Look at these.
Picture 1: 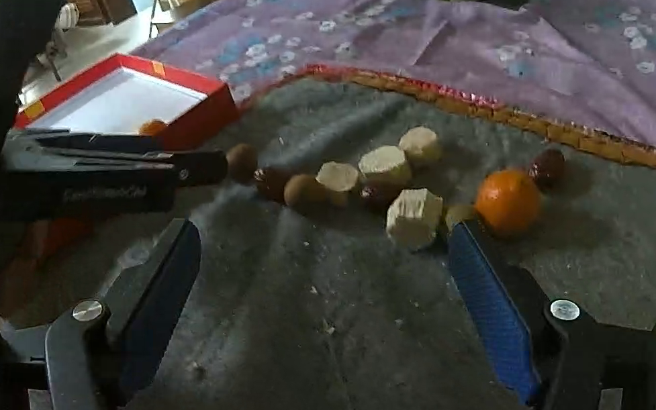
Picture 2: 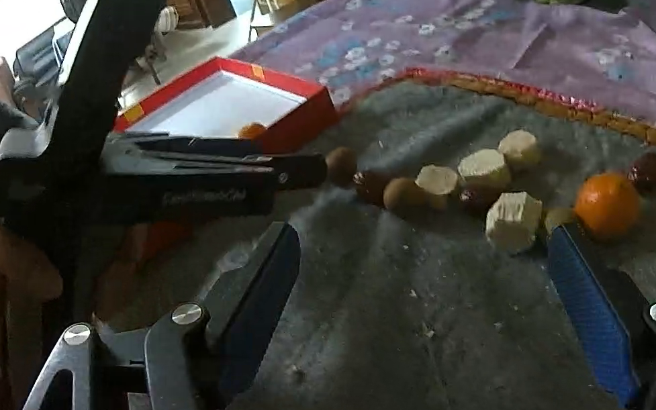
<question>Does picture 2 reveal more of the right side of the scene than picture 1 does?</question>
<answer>no</answer>
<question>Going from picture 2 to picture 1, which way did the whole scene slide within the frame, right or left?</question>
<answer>left</answer>
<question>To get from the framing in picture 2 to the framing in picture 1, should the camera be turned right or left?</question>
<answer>right</answer>
